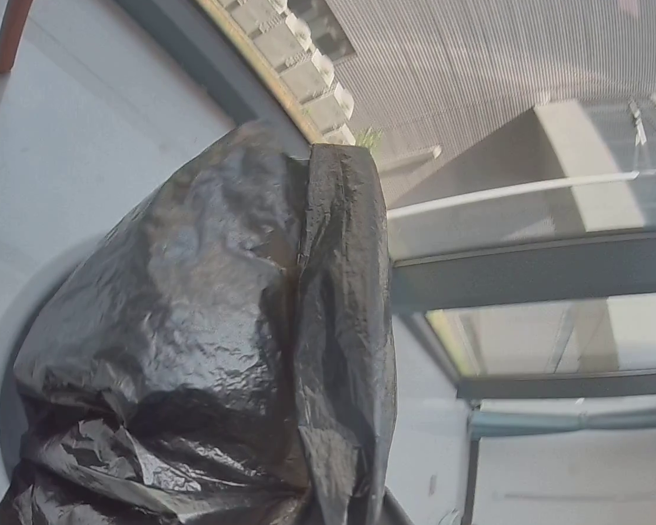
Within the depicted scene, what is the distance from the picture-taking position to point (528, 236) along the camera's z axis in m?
0.787

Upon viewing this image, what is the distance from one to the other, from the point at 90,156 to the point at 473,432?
3.062m

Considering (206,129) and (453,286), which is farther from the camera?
(453,286)

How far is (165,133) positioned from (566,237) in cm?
97.1

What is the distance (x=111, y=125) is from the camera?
35.9cm

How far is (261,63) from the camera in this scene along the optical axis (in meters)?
0.544

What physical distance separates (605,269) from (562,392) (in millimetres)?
1539

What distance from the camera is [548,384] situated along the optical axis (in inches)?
65.84

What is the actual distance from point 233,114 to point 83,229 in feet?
1.138

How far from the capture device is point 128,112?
38.3cm

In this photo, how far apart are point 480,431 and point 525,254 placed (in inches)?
90.44

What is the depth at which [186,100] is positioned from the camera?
47.5 cm

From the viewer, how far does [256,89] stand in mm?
551

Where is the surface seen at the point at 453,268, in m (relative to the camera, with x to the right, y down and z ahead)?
(0.375, 0.008, 0.883)

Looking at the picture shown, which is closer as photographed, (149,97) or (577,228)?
(149,97)

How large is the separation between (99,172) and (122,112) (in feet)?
0.337

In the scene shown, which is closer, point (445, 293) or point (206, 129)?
point (206, 129)

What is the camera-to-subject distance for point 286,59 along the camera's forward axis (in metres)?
0.536

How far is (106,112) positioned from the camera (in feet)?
1.162

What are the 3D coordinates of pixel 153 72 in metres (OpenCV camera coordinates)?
(-0.273, -0.314, 0.425)

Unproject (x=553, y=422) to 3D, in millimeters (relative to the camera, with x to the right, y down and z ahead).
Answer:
(1965, 1298, 1999)
